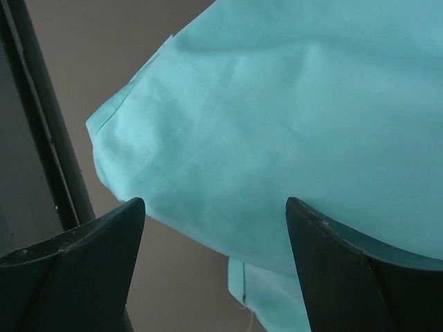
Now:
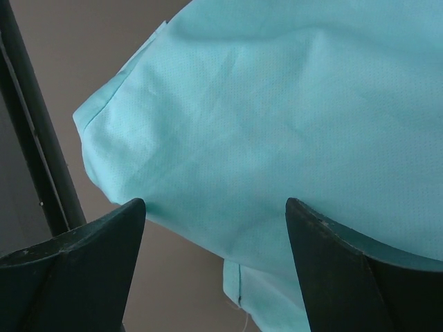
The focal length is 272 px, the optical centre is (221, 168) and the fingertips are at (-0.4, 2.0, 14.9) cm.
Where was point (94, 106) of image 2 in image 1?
[105, 114]
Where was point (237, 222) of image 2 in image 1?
[237, 220]
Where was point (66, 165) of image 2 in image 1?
[79, 171]
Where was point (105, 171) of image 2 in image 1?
[113, 172]
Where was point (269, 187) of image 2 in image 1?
[269, 186]
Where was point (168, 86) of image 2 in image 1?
[172, 92]
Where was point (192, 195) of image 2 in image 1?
[192, 194]
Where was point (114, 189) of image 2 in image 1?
[120, 189]
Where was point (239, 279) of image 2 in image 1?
[244, 278]
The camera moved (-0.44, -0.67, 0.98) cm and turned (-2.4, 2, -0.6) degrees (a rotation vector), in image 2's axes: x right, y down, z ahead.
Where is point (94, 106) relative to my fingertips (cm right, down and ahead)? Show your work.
In image 1: (105, 114)
Lens distortion: small
With the camera's turn undone = (105, 114) rotated by (2.4, -2, 0.6) degrees = (93, 100)
Shift in y = 100 - 106 = -6 px, too small to triangulate
Estimated depth ≈ 18.2 cm
Right of the camera = (x - centre x) × depth / focal length = (94 - 221) × 18.2 / 272 = -8.5 cm
Down from the camera = (y - centre y) × depth / focal length = (106 - 168) × 18.2 / 272 = -4.1 cm
Offset = (right, down, depth) - fingertips = (-8.5, -4.1, 18.2) - (-0.4, 2.0, 14.9) = (-8.1, -6.1, 3.3) cm
Would closing now pinch that exact spot? no
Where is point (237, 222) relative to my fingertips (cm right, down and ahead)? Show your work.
In image 1: (237, 220)
Lens distortion: small
With the camera's turn undone = (237, 220) rotated by (2.4, -2, 0.6) degrees = (227, 208)
Shift in y = 208 - 222 = -14 px
Pixels from centre = 208 - 168 = 40 px
Depth = (focal length × move down - pixels from centre × move ahead) / shift = (272 × (-0.67) - 40 × 0.98) / (-14) = (-182.24 - 39.2) / (-14) = -221.44 / (-14) = 15.8 cm
Right of the camera = (x - centre x) × depth / focal length = (237 - 221) × 15.8 / 272 = 0.9 cm
Down from the camera = (y - centre y) × depth / focal length = (222 - 168) × 15.8 / 272 = 3.1 cm
Offset = (right, down, depth) - fingertips = (0.9, 3.1, 15.8) - (-0.4, 2.0, 14.9) = (1.3, 1.1, 0.9) cm
Would closing now pinch that exact spot? maybe
